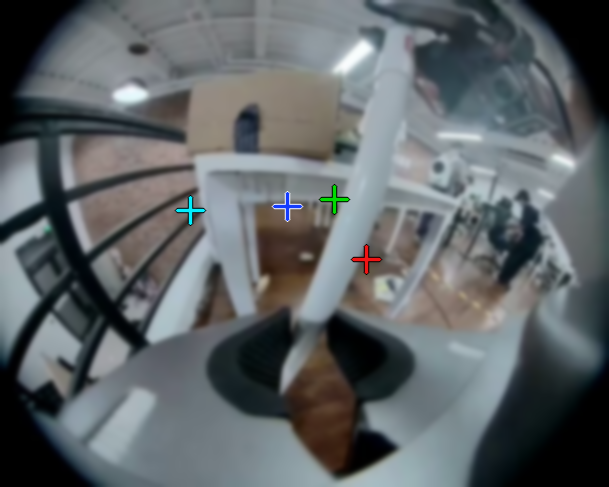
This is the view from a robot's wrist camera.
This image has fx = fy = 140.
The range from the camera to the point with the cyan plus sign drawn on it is 268 cm.
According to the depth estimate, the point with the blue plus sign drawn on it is 270 cm from the camera.
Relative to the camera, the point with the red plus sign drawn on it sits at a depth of 138 cm.
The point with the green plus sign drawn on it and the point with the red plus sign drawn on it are 128 cm apart.
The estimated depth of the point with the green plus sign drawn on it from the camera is 27 cm.
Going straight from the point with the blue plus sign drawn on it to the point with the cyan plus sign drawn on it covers 221 cm.
